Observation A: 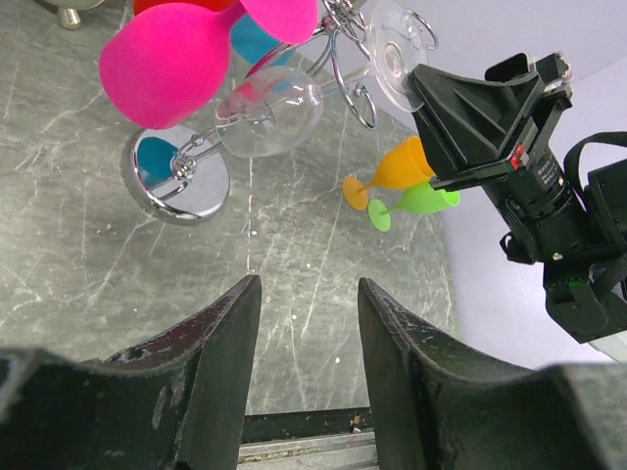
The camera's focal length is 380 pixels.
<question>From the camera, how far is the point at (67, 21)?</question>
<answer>~47.1 cm</answer>
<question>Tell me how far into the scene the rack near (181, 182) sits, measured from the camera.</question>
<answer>~50.3 cm</answer>
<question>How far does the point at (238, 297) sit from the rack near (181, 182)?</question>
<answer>~42.2 cm</answer>
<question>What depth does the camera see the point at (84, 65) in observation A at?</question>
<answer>~48.4 cm</answer>
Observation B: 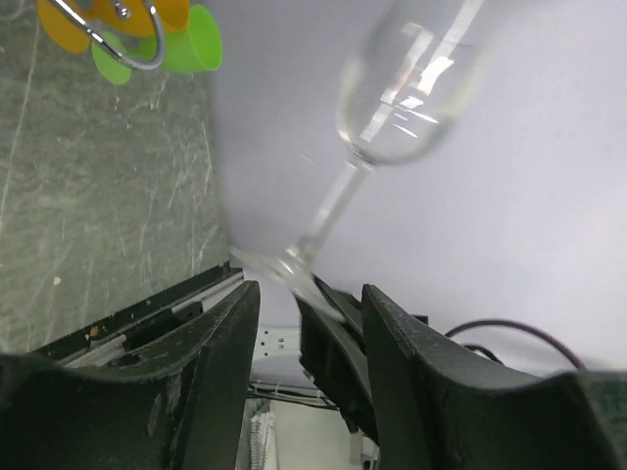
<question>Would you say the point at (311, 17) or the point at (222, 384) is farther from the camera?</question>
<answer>the point at (311, 17)</answer>
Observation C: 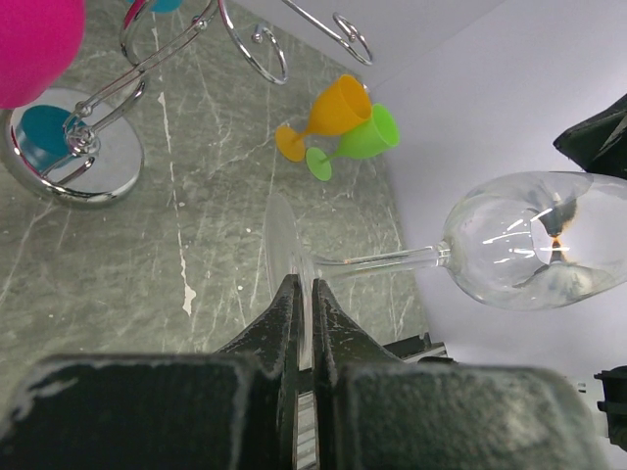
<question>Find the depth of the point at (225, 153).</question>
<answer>~61.0 cm</answer>
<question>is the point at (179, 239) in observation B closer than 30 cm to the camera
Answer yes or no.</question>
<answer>no</answer>
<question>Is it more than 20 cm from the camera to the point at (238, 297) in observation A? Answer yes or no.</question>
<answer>no</answer>
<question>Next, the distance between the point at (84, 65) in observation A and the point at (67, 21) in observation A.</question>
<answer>~5.3 cm</answer>
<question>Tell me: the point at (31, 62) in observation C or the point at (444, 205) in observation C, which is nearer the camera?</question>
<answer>the point at (31, 62) in observation C</answer>
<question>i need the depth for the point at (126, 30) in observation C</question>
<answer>~27.3 cm</answer>
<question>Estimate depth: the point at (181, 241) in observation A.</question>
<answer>~49.9 cm</answer>
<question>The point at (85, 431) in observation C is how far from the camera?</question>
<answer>~3.1 cm</answer>
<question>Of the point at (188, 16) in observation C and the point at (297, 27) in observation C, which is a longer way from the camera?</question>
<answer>the point at (297, 27) in observation C</answer>
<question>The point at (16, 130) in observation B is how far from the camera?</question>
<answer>~43.7 cm</answer>
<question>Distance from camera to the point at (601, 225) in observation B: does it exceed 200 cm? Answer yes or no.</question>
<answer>no</answer>
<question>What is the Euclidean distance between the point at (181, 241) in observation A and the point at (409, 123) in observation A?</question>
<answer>~77.4 cm</answer>
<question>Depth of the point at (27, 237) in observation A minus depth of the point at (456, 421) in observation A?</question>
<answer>~33.1 cm</answer>
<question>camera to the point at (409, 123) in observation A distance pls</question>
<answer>~105.2 cm</answer>
